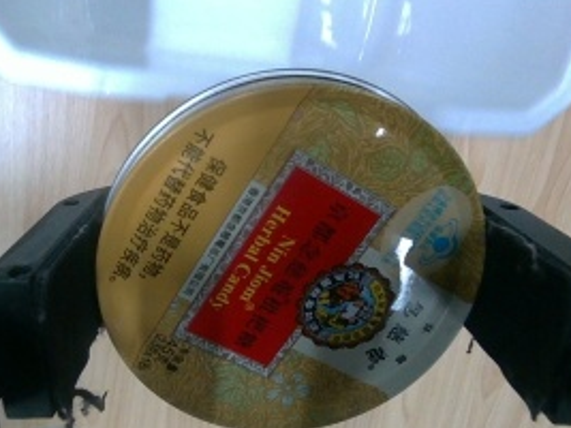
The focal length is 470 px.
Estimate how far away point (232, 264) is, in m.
0.08
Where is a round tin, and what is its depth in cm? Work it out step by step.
Pixel: (289, 255)
Edge pixels: (151, 388), (420, 119)
Apparent size = sqrt((420 - 151)**2 + (388 - 119)**2) = 380 px
Actual size ~ 6.6 cm
Depth = focal length * actual size / apparent size = 470 * 6.6 / 380 = 8.2 cm
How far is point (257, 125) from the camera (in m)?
0.07
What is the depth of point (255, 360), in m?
0.09
